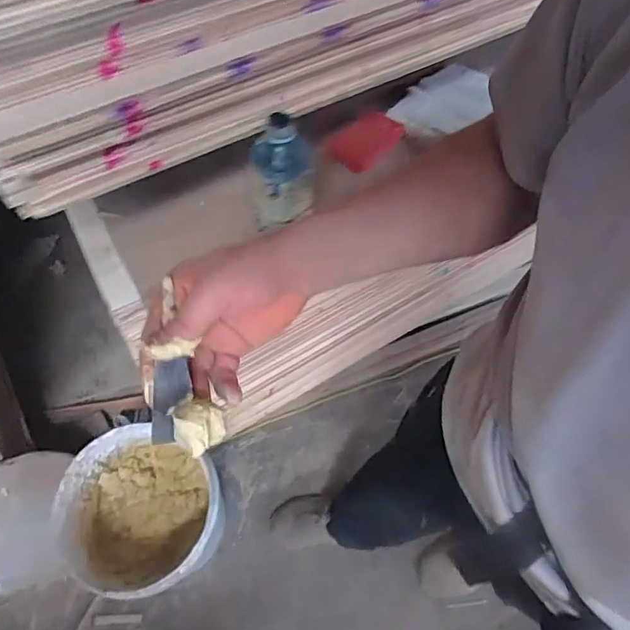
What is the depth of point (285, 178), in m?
0.555
